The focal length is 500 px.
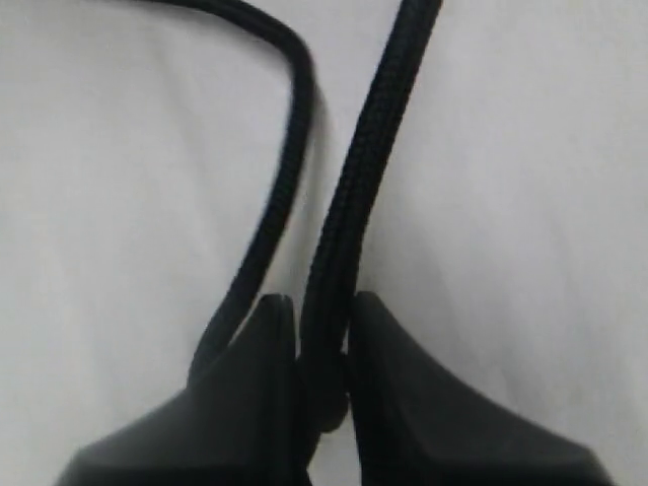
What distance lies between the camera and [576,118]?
0.512ft

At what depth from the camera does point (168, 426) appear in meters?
0.064

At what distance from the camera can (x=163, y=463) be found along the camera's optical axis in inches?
2.09

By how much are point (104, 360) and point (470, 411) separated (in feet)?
0.456

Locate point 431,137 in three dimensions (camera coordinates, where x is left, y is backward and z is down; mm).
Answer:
(-34, -158, -34)

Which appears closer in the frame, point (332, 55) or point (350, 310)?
point (350, 310)

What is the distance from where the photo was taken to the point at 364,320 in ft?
0.329

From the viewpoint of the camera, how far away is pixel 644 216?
0.157 meters

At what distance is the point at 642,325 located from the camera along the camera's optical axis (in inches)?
6.26

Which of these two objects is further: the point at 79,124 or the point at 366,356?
the point at 79,124

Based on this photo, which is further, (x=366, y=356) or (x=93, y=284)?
(x=93, y=284)

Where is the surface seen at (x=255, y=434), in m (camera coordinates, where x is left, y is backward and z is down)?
(0.008, -0.061, 0.023)

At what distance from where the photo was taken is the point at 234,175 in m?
0.162

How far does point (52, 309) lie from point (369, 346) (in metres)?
0.126

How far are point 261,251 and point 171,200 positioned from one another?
3.4 cm

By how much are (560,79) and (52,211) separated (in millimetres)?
168

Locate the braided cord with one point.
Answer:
(368,171)

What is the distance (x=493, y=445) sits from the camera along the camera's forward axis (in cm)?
5.8
